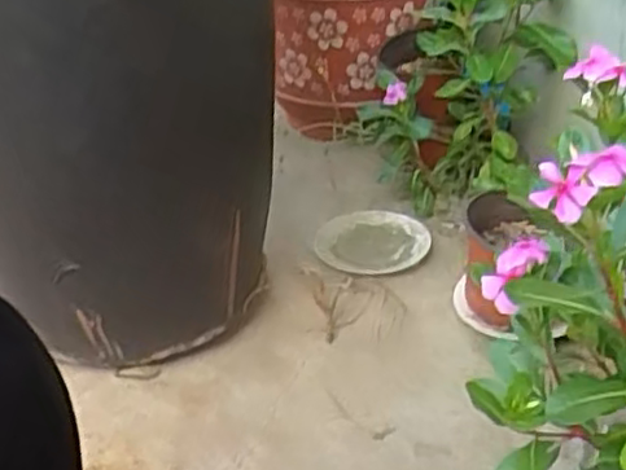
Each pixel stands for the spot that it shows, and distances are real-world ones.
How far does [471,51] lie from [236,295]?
432 mm

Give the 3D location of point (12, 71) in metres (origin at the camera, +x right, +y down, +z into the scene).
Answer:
(-0.265, -0.144, 0.771)

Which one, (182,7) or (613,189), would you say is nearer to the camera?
(613,189)

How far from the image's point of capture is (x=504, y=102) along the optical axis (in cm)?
106.9

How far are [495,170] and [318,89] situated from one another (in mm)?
374

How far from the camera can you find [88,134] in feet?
2.713

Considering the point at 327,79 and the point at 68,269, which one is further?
the point at 327,79

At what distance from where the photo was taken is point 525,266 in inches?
19.90

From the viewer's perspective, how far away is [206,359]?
983 mm

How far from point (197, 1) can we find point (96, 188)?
20.9 centimetres

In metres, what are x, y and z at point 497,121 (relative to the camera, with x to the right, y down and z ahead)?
(0.241, -0.150, 1.100)

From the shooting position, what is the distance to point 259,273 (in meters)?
1.037

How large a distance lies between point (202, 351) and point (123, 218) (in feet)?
0.621

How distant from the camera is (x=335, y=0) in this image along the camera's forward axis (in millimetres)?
1207

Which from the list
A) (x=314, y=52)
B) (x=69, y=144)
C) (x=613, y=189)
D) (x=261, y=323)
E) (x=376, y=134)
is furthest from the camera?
(x=314, y=52)

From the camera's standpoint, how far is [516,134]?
110.5cm

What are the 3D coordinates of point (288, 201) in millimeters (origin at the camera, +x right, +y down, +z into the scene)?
(-36, -50, 1271)

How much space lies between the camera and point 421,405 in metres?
0.894

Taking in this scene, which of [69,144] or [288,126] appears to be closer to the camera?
[69,144]

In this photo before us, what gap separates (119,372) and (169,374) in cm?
5.4

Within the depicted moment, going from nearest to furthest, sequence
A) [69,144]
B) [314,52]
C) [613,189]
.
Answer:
1. [613,189]
2. [69,144]
3. [314,52]

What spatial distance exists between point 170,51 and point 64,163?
0.493 feet

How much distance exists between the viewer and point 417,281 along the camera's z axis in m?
1.068
